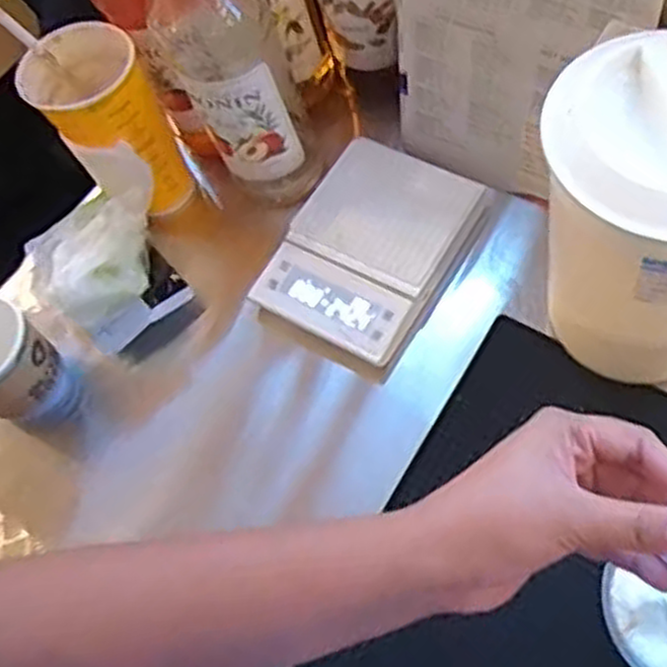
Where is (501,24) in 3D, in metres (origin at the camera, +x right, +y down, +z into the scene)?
(0.125, -0.231, 0.562)

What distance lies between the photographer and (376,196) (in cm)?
68.3

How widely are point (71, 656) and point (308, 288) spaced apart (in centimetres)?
36.6

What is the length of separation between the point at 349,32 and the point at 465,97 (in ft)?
0.44

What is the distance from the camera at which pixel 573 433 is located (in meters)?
0.35

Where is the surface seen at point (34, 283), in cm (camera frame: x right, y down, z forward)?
(-22.8, -4.4, 67.9)

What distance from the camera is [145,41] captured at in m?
0.63

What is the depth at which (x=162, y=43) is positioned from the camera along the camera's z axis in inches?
24.40

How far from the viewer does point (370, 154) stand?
0.69 meters

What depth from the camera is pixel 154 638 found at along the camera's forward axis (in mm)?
354

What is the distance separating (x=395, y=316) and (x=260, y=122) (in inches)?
7.45

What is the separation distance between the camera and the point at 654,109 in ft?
1.42

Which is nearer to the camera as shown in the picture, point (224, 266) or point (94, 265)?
point (94, 265)

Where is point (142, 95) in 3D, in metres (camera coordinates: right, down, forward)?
(-0.144, -0.187, 0.636)

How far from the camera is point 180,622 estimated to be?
35.4 cm

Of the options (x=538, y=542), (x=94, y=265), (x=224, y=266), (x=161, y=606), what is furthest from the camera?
(x=224, y=266)

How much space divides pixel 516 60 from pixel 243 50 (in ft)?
0.67

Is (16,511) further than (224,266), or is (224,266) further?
(224,266)

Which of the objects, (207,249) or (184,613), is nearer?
(184,613)

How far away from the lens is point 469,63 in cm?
60.4

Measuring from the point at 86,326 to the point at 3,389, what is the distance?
0.237 ft

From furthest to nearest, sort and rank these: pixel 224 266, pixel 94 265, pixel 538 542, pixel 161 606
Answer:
1. pixel 224 266
2. pixel 94 265
3. pixel 161 606
4. pixel 538 542
